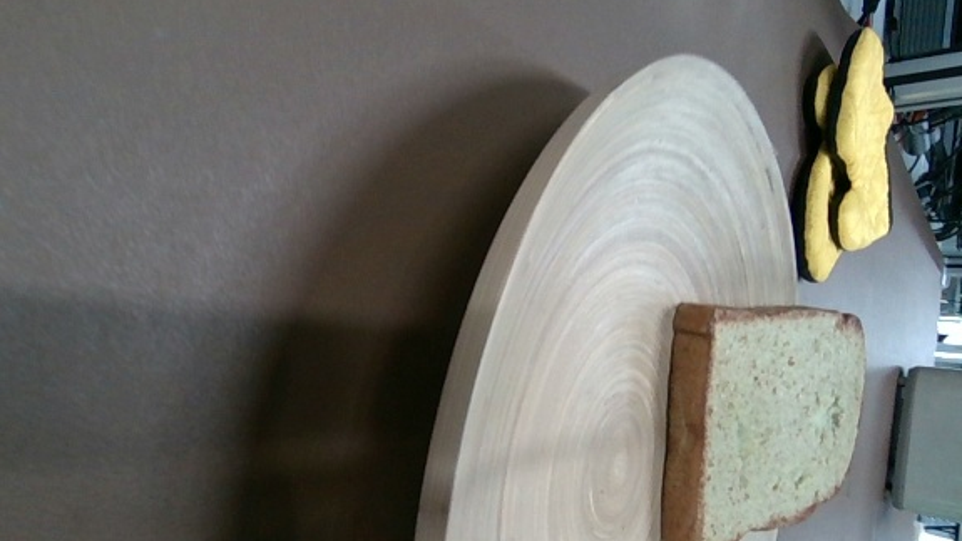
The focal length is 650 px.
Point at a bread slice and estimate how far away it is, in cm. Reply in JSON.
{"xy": [767, 381], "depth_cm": 30.1}
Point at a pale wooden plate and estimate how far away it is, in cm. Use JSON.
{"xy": [651, 206], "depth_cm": 23.6}
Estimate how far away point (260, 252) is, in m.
0.141
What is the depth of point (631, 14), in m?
0.264
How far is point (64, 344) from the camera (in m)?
0.113
